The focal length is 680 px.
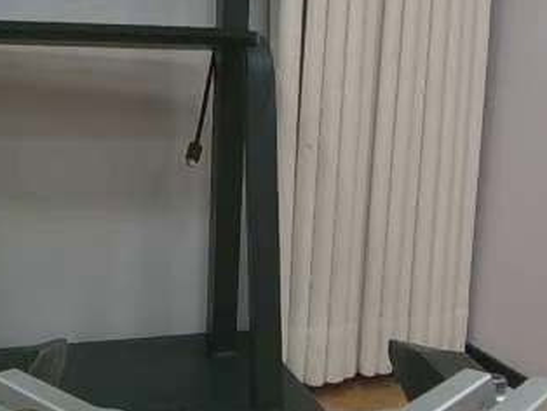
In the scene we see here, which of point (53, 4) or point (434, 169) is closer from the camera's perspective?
point (53, 4)

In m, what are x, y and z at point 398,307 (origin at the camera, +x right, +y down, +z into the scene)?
(0.209, 0.174, 1.196)

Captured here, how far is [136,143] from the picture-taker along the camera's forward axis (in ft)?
3.611

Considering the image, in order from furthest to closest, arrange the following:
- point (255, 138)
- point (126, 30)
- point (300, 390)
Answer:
point (300, 390) → point (255, 138) → point (126, 30)

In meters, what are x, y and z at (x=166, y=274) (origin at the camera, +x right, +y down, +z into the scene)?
(-0.187, 0.119, 1.170)

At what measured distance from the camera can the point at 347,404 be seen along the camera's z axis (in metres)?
1.133

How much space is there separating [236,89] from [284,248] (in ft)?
0.874

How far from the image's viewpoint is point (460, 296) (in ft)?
4.091

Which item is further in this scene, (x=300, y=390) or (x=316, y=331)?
(x=316, y=331)

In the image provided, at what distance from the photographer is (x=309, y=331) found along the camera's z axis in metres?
1.132

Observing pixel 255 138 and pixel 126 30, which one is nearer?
pixel 126 30

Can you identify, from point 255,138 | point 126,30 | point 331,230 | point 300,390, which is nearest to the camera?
point 126,30

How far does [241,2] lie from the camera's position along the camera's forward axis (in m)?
0.977

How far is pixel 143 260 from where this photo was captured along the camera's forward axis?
114.7 cm

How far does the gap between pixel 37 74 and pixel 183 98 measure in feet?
0.785

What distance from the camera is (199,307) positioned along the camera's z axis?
1.207m

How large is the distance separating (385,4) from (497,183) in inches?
14.38

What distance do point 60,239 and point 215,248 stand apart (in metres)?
0.257

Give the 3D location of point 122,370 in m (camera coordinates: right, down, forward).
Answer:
(-0.225, 0.245, 0.998)

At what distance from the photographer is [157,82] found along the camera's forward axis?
109.4 cm

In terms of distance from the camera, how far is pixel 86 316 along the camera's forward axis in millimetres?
1124

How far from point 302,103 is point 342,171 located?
12.9cm

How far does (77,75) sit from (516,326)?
0.827 metres
